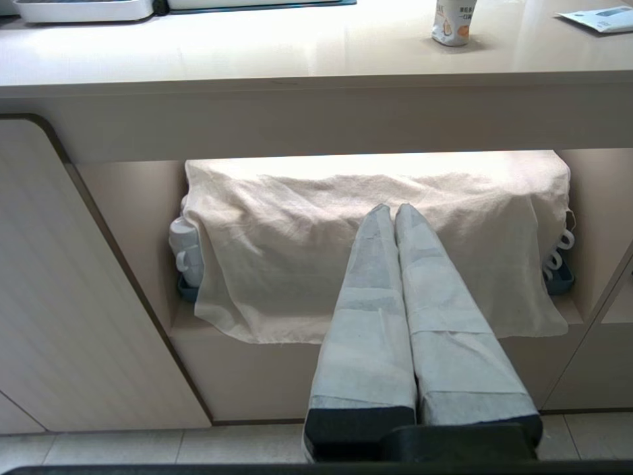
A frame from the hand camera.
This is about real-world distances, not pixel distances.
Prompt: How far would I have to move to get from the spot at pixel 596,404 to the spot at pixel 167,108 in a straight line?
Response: About 45.2 inches

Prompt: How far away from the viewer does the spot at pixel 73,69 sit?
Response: About 21.2 inches

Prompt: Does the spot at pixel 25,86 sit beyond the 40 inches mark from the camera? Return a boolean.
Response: False

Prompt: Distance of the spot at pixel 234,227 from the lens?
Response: About 31.8 inches

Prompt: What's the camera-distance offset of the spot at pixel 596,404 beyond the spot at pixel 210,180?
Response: About 5.5 inches

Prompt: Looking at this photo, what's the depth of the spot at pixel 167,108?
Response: About 20.3 inches

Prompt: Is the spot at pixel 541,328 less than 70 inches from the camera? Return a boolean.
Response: True

